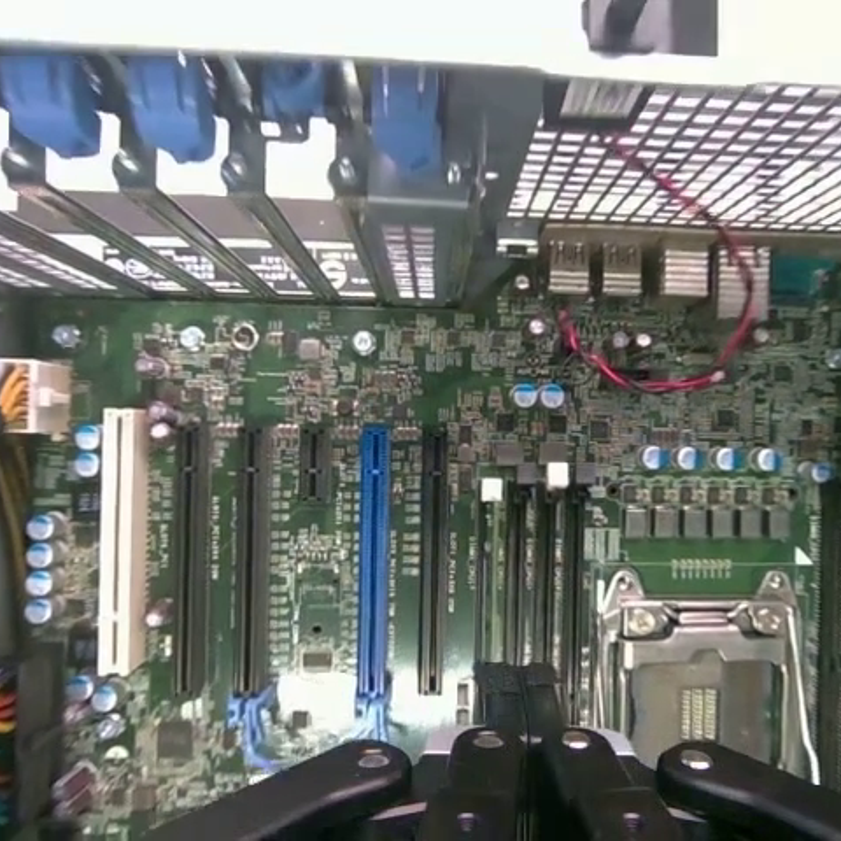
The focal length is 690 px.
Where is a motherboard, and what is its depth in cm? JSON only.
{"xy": [312, 508], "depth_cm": 24.1}
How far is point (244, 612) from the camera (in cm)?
23.2
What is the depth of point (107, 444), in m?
0.222
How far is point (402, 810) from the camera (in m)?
0.089
